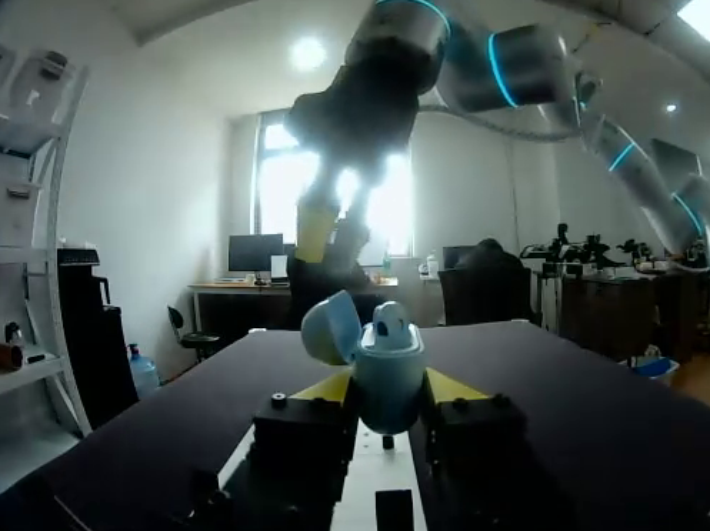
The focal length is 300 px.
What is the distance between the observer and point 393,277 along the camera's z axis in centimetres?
244.0

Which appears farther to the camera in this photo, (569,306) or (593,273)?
(569,306)

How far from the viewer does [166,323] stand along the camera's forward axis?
6.477 ft

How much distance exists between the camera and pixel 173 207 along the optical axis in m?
2.077

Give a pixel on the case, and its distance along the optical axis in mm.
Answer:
(387, 371), 101 mm

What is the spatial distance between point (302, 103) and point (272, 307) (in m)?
2.391

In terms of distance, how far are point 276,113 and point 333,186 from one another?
322.9 cm

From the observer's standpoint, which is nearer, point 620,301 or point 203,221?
point 620,301

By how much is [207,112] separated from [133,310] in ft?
6.241

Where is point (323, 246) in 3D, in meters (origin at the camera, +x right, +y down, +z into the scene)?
(-0.023, -0.014, 0.221)

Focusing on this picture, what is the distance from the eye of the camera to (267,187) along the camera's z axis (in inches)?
115.25

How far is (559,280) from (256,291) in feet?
7.268

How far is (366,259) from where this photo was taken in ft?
8.325

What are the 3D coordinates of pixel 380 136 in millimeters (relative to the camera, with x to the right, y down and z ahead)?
(18, -100, 217)

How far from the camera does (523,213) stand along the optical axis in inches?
104.42

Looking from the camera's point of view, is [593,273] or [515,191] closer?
[593,273]

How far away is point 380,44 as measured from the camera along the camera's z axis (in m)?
0.209

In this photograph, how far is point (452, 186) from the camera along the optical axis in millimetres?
2698
